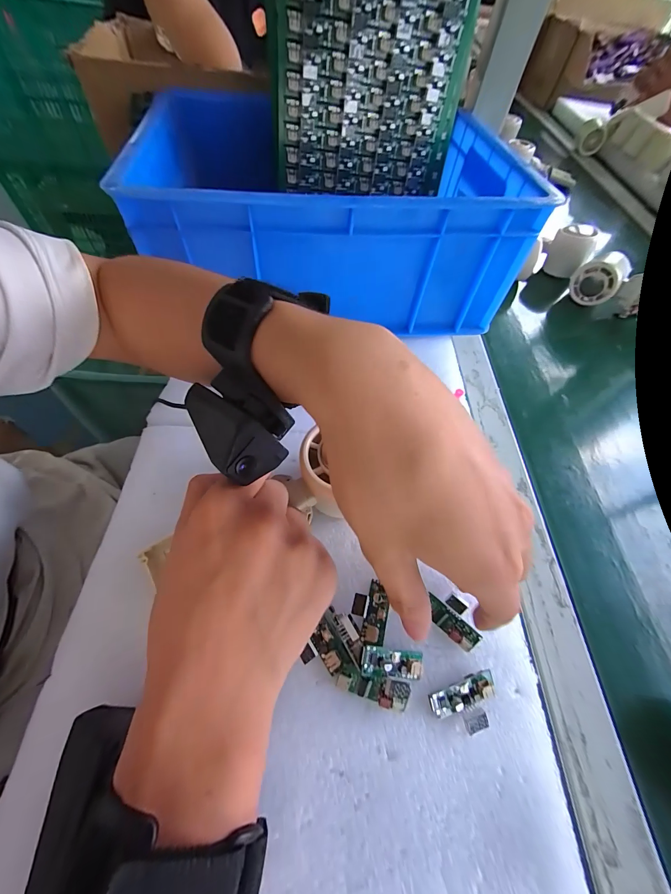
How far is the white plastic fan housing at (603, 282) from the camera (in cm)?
45.6
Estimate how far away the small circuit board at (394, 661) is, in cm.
18.1
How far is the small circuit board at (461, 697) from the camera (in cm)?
18.1
